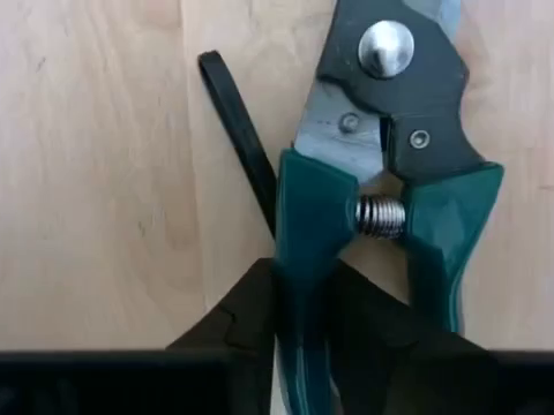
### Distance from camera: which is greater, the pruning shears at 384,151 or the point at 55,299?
point at 55,299

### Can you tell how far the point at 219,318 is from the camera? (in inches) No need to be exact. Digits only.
3

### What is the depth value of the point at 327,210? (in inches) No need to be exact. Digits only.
4

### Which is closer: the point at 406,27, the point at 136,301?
point at 406,27

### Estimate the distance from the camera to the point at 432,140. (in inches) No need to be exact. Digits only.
4

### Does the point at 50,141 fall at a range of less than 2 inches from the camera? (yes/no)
no

